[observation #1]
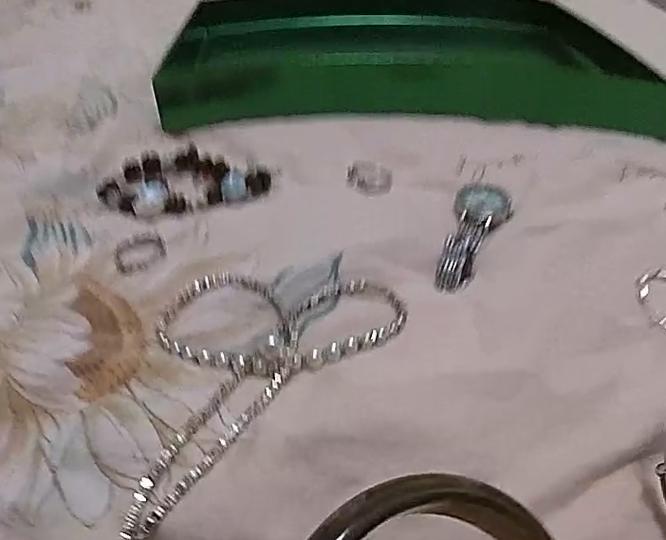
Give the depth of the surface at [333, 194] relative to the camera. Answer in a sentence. The surface at [333, 194] appears at a camera distance of 0.249 metres.
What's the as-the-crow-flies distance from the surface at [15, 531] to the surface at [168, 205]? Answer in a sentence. The 3D distance between the surface at [15, 531] and the surface at [168, 205] comes to 0.153 metres.
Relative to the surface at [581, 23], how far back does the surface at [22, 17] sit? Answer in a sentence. The depth of the surface at [22, 17] exceeds that of the surface at [581, 23] by 0.258 metres.
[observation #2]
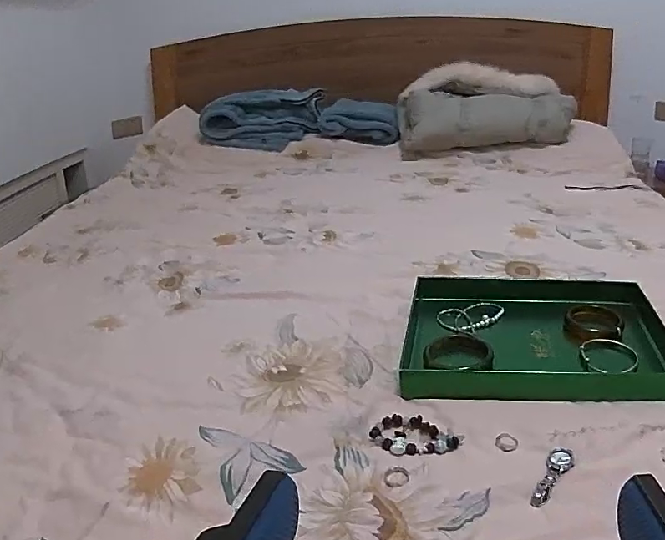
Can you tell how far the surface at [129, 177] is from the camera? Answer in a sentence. The surface at [129, 177] lies at roughly 1.639 metres from the camera.
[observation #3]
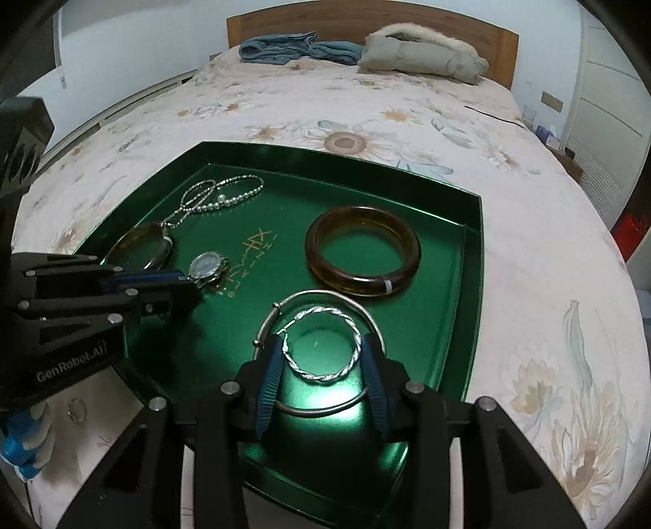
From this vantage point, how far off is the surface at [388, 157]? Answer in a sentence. The range from the camera to the surface at [388, 157] is 0.253 metres.
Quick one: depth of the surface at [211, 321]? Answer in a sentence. From where the picture was taken, the surface at [211, 321] is about 0.140 metres away.
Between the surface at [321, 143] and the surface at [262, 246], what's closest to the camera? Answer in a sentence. Of the surface at [321, 143] and the surface at [262, 246], the camera is closer to the surface at [262, 246].
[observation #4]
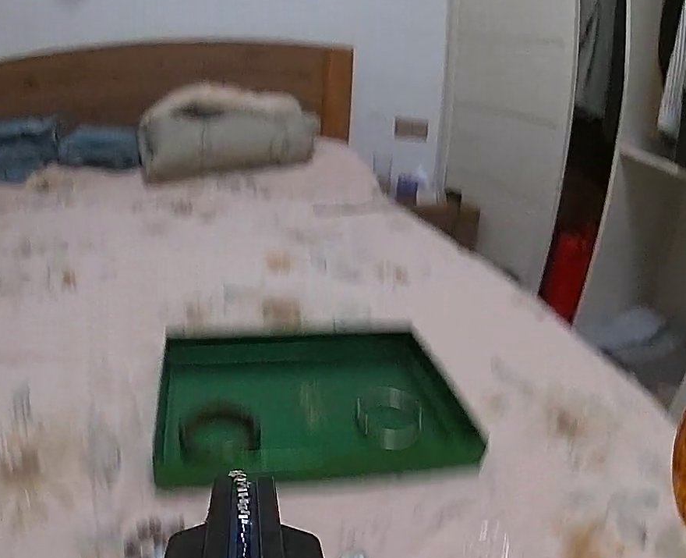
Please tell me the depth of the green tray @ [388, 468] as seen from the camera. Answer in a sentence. The camera's distance to the green tray @ [388, 468] comes out to 0.388 metres.
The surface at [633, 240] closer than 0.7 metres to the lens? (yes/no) No.
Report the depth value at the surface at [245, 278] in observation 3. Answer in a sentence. From the lens, the surface at [245, 278] in observation 3 is about 0.159 metres away.
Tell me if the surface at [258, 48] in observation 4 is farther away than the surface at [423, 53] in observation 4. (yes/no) No.
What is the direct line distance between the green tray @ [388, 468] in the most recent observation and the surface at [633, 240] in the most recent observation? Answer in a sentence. A string stretched from the green tray @ [388, 468] in the most recent observation to the surface at [633, 240] in the most recent observation would measure 1.510 metres.
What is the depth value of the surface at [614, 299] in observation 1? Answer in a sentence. Along the camera's viewing axis, the surface at [614, 299] in observation 1 is 0.204 metres out.
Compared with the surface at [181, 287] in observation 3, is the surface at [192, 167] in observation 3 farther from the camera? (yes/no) Yes.
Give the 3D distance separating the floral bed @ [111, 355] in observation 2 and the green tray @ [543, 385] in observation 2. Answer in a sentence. The floral bed @ [111, 355] in observation 2 and the green tray @ [543, 385] in observation 2 sit about 0.524 metres from each other.
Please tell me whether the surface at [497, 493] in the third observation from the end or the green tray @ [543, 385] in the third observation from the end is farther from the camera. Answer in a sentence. Of the pair the surface at [497, 493] in the third observation from the end and the green tray @ [543, 385] in the third observation from the end, the one farther out is the green tray @ [543, 385] in the third observation from the end.
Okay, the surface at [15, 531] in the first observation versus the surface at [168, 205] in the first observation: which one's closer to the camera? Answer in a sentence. Measured from the camera, the closer of the surface at [15, 531] in the first observation and the surface at [168, 205] in the first observation is the surface at [15, 531] in the first observation.
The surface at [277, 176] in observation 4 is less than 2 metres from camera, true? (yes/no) Yes.
